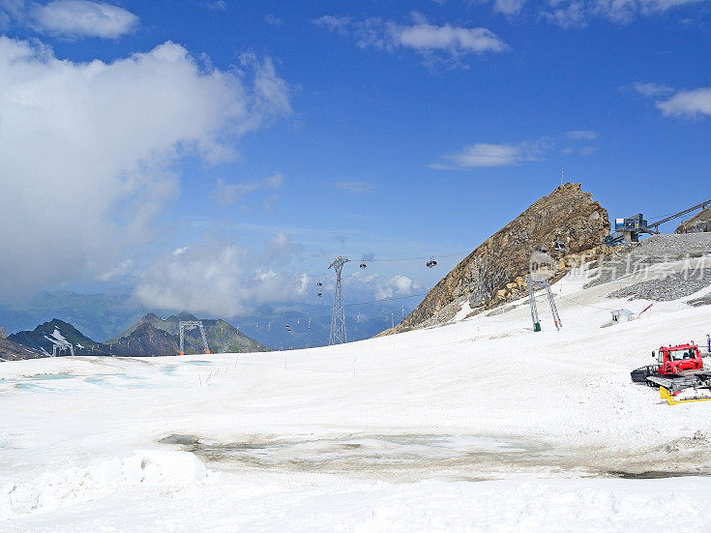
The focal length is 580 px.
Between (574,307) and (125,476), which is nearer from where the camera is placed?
(125,476)

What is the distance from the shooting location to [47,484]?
14.4 meters

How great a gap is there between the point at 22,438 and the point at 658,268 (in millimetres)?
68641

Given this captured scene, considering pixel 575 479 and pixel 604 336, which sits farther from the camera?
pixel 604 336

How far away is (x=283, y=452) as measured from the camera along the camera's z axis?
68.7 ft

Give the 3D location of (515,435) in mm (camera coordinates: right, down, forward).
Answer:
(6090, 6462, 21955)

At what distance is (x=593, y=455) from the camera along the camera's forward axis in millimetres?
18638

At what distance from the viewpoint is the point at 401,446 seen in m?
21.1

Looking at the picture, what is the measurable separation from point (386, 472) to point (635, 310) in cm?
4420

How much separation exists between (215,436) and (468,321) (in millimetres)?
50464

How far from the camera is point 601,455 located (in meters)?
18.6

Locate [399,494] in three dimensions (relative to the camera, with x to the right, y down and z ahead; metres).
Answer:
(0.91, 4.76, 12.00)

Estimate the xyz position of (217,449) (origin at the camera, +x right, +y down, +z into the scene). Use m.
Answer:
(-5.24, 6.92, 21.81)

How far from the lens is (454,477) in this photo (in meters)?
16.4

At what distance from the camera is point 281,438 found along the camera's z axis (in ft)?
75.6

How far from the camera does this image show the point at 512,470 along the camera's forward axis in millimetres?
17005

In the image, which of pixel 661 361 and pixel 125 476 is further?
pixel 661 361

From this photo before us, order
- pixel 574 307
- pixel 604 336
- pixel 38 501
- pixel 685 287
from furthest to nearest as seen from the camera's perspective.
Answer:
pixel 574 307 → pixel 685 287 → pixel 604 336 → pixel 38 501

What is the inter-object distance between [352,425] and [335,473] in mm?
7411

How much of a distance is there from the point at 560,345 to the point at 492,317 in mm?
29824

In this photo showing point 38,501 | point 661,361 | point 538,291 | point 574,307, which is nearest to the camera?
point 38,501

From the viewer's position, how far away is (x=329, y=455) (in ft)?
66.1

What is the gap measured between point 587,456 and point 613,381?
396 inches
